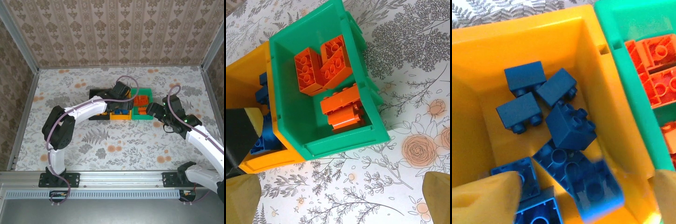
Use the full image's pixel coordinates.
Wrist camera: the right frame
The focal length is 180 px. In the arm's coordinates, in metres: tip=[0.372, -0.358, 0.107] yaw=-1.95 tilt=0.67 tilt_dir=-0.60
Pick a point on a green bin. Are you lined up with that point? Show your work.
Green bin: pixel (633, 18)
Going straight down, the gripper lands at: (573, 167)
Gap right in the picture ≈ 0.043 m
Gap up in the picture ≈ 0.114 m
Picture right, in the arm's axes = (cos(yaw), sin(yaw)) = (cos(-1.95), sin(-1.95)) = (-0.370, -0.929)
Picture up, in the arm's axes = (-sin(yaw), cos(yaw)) = (0.929, -0.370)
Move = gap right × picture right + gap up × picture up = 0.043 × (-0.370, -0.929) + 0.114 × (0.929, -0.370) = (0.090, -0.082) m
Target = tip + move = (0.372, -0.358) + (0.090, -0.082) = (0.462, -0.440) m
Distance to move = √(0.090² + (-0.082)²) = 0.122 m
Lined up (within 0.02 m)? 0.122 ≥ 0.02, so no
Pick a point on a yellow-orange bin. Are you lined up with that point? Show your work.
Yellow-orange bin: pixel (460, 93)
Going straight down, the gripper lands at: (573, 167)
Gap right in the picture ≈ -0.086 m
Gap up in the picture ≈ 0.057 m
Picture right, in the arm's axes = (cos(yaw), sin(yaw)) = (cos(-1.95), sin(-1.95)) = (-0.370, -0.929)
Picture up, in the arm's axes = (-sin(yaw), cos(yaw)) = (0.929, -0.370)
Move = gap right × picture right + gap up × picture up = -0.086 × (-0.370, -0.929) + 0.057 × (0.929, -0.370) = (0.085, 0.059) m
Target = tip + move = (0.372, -0.358) + (0.085, 0.059) = (0.457, -0.299) m
Distance to move = √(0.085² + 0.059²) = 0.103 m
Lined up (within 0.02 m)? 0.103 ≥ 0.02, so no
